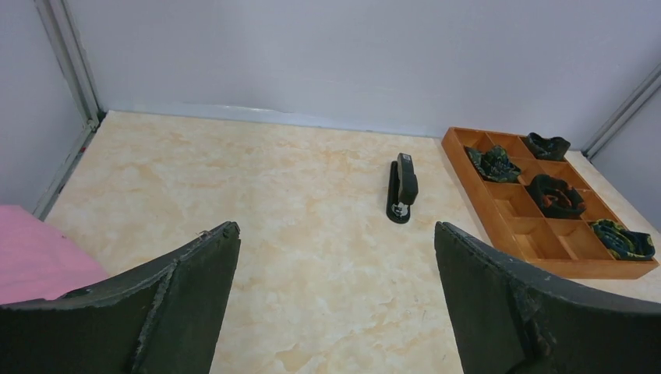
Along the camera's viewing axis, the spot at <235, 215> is 51.4 cm out.
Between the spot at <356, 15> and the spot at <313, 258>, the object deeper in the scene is the spot at <356, 15>.
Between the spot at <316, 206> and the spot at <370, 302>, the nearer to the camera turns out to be the spot at <370, 302>.
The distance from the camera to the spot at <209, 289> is 11.3 cm.
